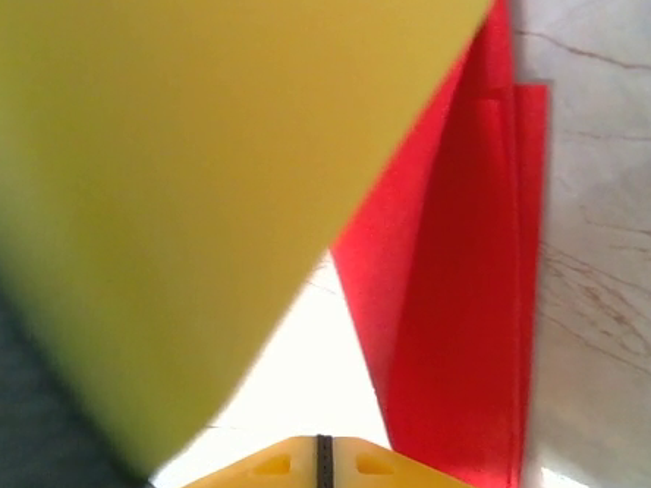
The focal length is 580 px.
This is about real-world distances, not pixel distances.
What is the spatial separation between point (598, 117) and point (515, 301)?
0.029 metres

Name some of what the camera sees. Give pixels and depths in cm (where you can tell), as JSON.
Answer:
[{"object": "layered paper", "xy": [456, 308], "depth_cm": 9.1}, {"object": "blurred yellow mass", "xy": [148, 117]}]

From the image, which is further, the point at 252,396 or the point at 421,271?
the point at 252,396

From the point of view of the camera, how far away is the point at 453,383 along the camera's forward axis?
97 mm

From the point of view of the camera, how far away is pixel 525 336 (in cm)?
8.7

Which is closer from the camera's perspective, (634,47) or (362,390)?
(634,47)

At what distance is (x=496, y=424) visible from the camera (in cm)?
9.5

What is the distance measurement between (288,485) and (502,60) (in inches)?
2.36

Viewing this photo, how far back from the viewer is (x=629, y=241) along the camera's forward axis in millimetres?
71

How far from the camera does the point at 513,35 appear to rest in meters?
0.072

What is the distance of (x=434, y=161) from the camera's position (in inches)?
3.30

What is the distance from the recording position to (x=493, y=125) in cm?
7.7

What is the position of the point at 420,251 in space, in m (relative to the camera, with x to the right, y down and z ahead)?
(0.015, 0.001, 0.091)

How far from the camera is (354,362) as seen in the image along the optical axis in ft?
0.392

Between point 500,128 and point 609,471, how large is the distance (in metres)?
0.053

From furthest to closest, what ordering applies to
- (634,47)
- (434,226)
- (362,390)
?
(362,390) > (434,226) > (634,47)

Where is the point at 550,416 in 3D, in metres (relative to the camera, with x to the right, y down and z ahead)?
(0.035, 0.027, 0.089)

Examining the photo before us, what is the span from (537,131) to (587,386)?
0.123 feet
